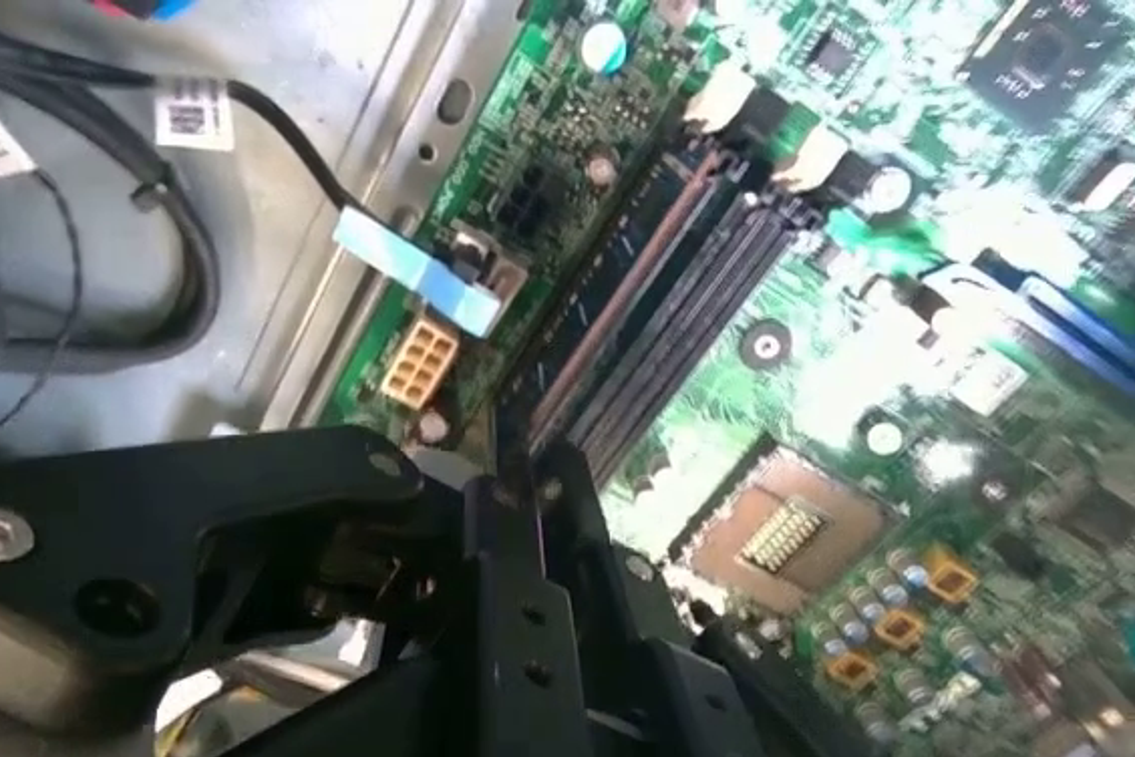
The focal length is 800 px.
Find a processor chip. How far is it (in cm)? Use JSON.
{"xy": [781, 538], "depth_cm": 20.6}
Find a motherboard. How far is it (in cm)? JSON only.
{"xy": [807, 250], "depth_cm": 16.9}
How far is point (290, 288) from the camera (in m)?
0.189
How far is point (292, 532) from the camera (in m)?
0.095
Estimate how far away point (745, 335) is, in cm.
17.8
